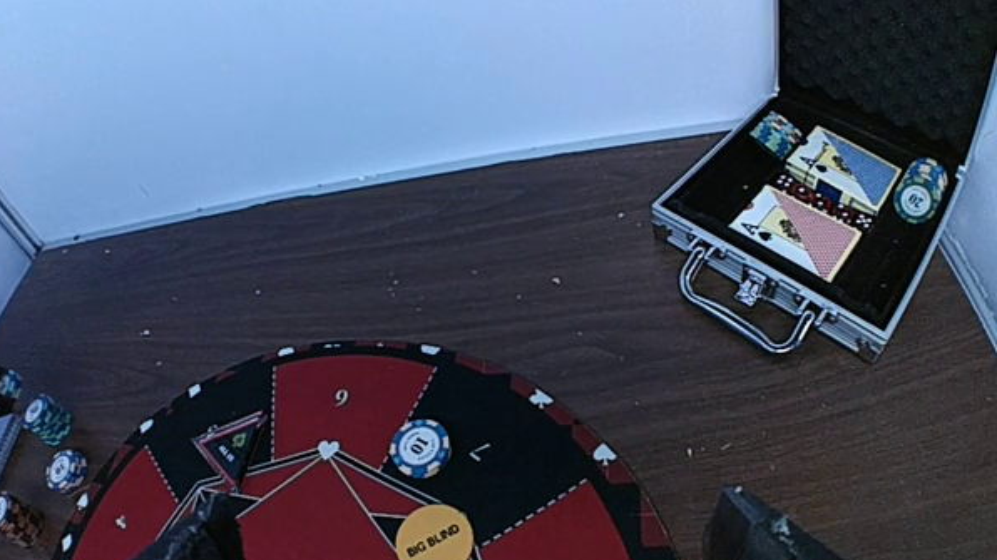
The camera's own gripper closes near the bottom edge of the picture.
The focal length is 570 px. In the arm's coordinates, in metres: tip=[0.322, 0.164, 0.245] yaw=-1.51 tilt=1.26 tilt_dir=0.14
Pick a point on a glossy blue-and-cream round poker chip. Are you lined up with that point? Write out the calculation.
Glossy blue-and-cream round poker chip: at (419, 450)
Spot straight below the gripper: below the picture
Offset right in the picture ≈ -0.094 m
Offset up in the picture ≈ 0.133 m
Picture right, in the arm's axes = (cos(yaw), sin(yaw)) = (cos(-1.51), sin(-1.51)) = (0.061, -0.998)
Picture up, in the arm's axes = (-sin(yaw), cos(yaw)) = (0.998, 0.061)
Move = offset right · picture right + offset up · picture up = -0.094 · (0.061, -0.998) + 0.133 · (0.998, 0.061) = (0.127, 0.102) m
New position = tip + move = (0.322, 0.164) + (0.127, 0.102) = (0.449, 0.266) m
Distance to move = √(0.127² + 0.102²) = 0.163 m
Lined up (within 0.02 m)? 0.163 ≥ 0.02, so no
